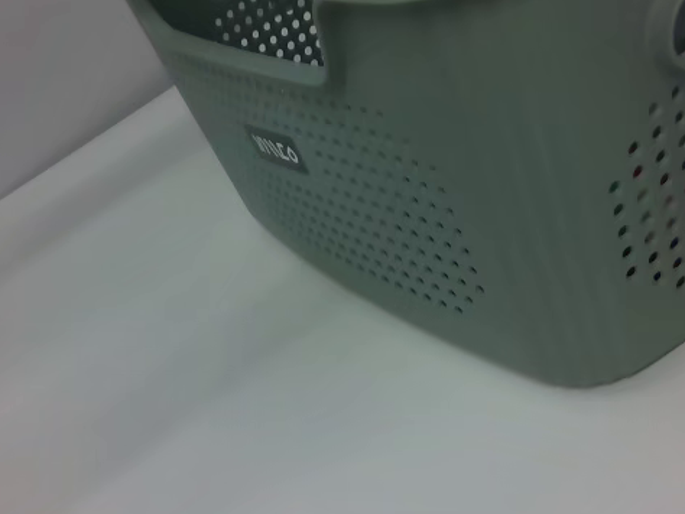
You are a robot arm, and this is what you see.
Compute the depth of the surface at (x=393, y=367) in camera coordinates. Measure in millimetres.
441 millimetres
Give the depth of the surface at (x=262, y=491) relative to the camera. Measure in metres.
0.409 metres
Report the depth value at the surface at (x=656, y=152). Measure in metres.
0.325 metres
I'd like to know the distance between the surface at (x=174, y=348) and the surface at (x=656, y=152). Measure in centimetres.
31.1 centimetres
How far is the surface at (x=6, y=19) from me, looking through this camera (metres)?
0.793 metres
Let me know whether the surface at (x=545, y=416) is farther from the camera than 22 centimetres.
yes
